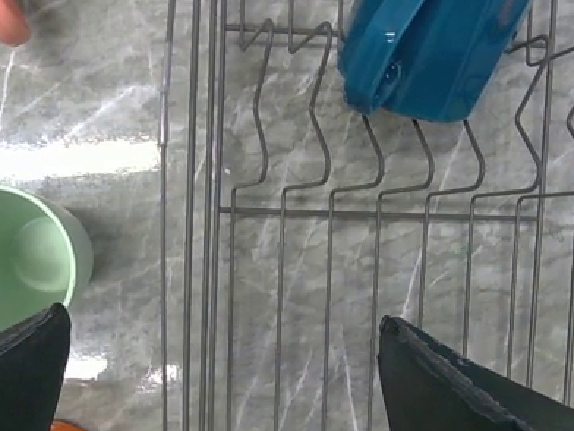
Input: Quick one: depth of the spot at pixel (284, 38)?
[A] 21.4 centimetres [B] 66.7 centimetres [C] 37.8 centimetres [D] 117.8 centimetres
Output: C
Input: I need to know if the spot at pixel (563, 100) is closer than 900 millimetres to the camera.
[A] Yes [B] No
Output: A
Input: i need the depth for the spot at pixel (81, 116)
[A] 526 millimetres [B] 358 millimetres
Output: B
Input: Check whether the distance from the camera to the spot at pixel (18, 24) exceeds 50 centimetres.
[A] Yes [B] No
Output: B
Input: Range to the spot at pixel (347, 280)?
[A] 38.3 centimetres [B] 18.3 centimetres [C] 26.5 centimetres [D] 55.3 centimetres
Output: A
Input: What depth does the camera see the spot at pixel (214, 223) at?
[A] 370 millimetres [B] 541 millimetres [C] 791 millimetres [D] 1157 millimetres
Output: A
